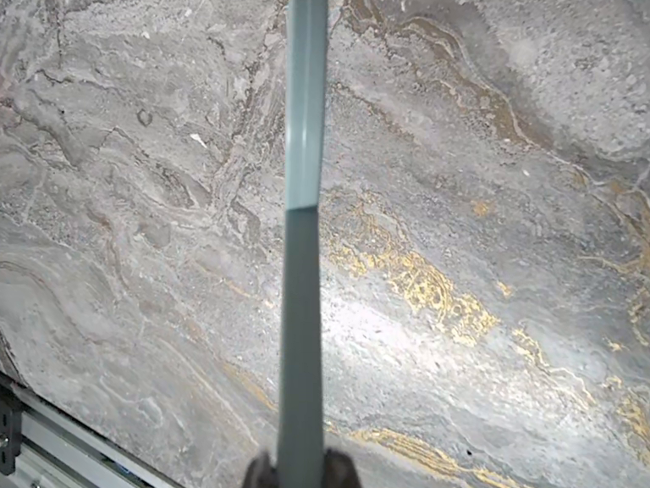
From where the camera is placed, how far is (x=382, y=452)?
351 mm

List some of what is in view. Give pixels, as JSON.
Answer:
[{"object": "brush", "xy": [304, 94]}]

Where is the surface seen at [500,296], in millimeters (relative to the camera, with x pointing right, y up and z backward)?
(88, -23, -299)

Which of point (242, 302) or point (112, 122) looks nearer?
point (242, 302)

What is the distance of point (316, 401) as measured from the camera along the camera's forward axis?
101 millimetres

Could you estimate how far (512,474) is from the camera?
12.42 inches

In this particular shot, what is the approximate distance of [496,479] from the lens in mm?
321

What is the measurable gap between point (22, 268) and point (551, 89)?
44.2 centimetres

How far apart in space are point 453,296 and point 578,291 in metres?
0.061

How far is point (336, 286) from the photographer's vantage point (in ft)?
1.128

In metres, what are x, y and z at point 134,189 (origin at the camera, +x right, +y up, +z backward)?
(-0.141, 0.039, -0.410)

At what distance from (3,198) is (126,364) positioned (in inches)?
7.22

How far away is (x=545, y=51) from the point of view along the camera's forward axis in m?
0.265

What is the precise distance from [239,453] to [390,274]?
17.0 cm

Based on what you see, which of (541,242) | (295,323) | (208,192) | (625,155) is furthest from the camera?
(208,192)

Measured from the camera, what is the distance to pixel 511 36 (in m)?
0.270

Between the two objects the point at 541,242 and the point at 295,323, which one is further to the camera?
the point at 541,242

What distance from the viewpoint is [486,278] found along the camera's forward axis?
300mm
